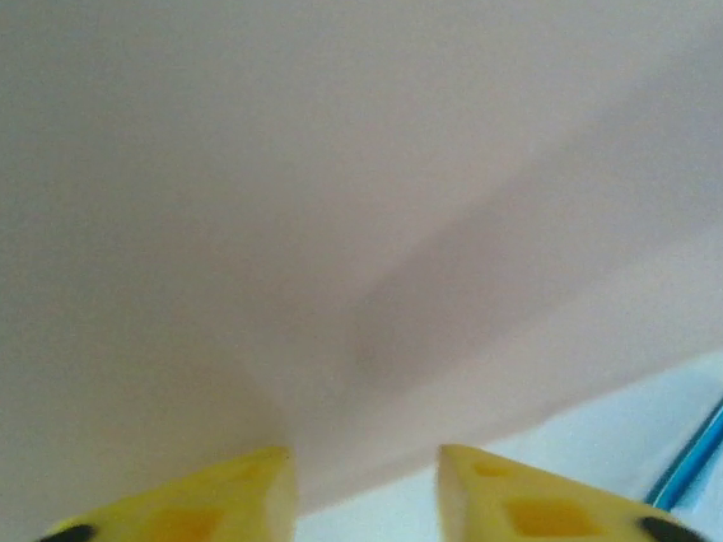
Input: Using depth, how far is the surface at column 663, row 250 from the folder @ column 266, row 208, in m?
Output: 0.132 metres
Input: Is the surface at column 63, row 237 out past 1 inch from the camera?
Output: yes
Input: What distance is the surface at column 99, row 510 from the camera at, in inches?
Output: 2.6 inches
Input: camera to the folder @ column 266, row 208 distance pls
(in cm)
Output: 8.0 centimetres
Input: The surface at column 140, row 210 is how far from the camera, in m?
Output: 0.070 metres
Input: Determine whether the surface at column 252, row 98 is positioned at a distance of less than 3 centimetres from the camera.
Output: no
